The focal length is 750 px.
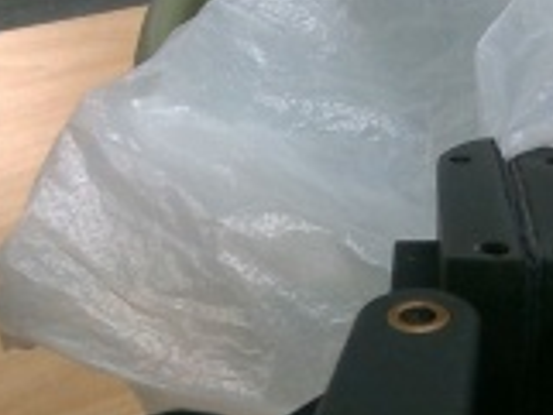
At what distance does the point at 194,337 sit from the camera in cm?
13.4

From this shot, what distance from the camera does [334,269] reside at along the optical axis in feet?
0.406

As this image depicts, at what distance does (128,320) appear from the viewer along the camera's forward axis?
0.138 m

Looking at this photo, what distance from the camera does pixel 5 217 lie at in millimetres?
410

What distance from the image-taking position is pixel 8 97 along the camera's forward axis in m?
0.481

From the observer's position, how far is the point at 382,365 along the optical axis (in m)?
0.067

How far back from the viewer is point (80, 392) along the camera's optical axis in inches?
13.36

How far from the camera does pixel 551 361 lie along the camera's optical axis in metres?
0.082

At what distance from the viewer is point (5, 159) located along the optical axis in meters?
0.442

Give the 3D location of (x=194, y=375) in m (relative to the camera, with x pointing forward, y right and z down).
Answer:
(0.133, -0.013, 0.029)
